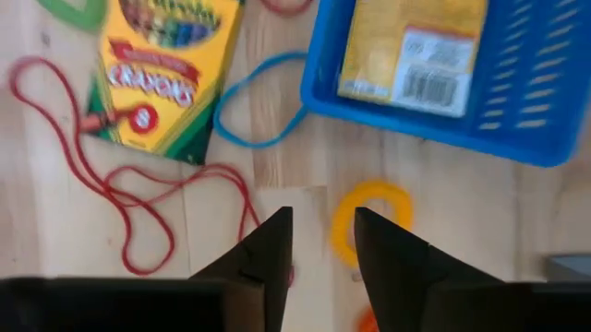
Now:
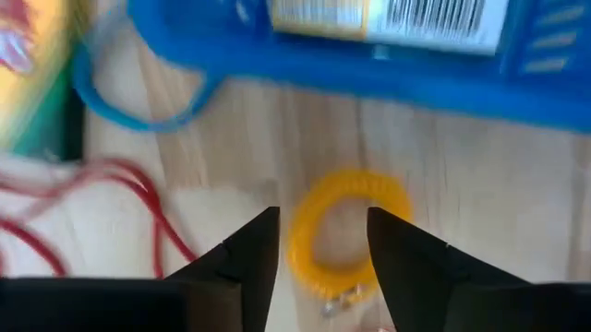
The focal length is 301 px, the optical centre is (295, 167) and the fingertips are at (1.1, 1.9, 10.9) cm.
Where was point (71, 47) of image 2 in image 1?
[215, 96]
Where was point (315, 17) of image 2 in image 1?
[362, 90]
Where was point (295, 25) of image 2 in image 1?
[351, 93]
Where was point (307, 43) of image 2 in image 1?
[358, 104]
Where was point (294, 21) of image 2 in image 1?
[350, 91]
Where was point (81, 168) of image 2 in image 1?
[202, 170]
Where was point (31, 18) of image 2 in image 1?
[198, 79]
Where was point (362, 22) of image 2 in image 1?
[388, 95]
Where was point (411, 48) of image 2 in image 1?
[414, 111]
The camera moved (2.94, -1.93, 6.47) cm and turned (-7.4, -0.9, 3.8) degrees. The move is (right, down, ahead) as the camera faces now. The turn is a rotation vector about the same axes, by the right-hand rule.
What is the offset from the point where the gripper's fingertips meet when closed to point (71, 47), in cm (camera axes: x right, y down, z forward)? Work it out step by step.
Match in image 1: (215, 96)
Lens distortion: small
Without the rotation = (215, 96) rotated by (7.4, 0.9, -3.8) degrees = (211, 59)
Shift in x = 211 − 71 = 140 px
Pixels from centre = 211 − 295 = -84 px
Depth = (focal length × move right − pixels from centre × move ahead) / shift = (301 × 2.94 − (-84) × 6.47) / 140 = (884.94 − (-543.48)) / 140 = 1428.42 / 140 = 10.2 cm
Right of the camera = (x − centre x) × depth / focal length = (71 − 295) × 10.2 / 301 = -7.6 cm
Down from the camera = (y − centre y) × depth / focal length = (47 − 167) × 10.2 / 301 = -4.1 cm
From the fingertips = (right, down, depth) − fingertips = (-7.6, -4.1, 10.2) − (1.1, 1.9, 10.9) = (-8.7, -6.0, -0.7) cm
Between the fingers? no
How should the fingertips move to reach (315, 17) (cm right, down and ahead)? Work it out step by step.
Match in image 1: (362, 90)
Lens distortion: small
Without the rotation = (362, 90) rotated by (7.4, 0.9, -3.8) degrees = (363, 42)
Shift in x = 363 − 315 = 48 px
Pixels from centre = 363 − 295 = 68 px
Depth = (focal length × move right − pixels from centre × move ahead) / shift = (301 × 2.94 − 68 × 6.47) / 48 = (884.94 − 439.96) / 48 = 444.98 / 48 = 9.3 cm
Right of the camera = (x − centre x) × depth / focal length = (315 − 295) × 9.3 / 301 = 0.6 cm
Down from the camera = (y − centre y) × depth / focal length = (17 − 167) × 9.3 / 301 = -4.6 cm
From the fingertips = (right, down, depth) − fingertips = (0.6, -4.6, 9.3) − (1.1, 1.9, 10.9) = (-0.5, -6.5, -1.6) cm
Between the fingers? no
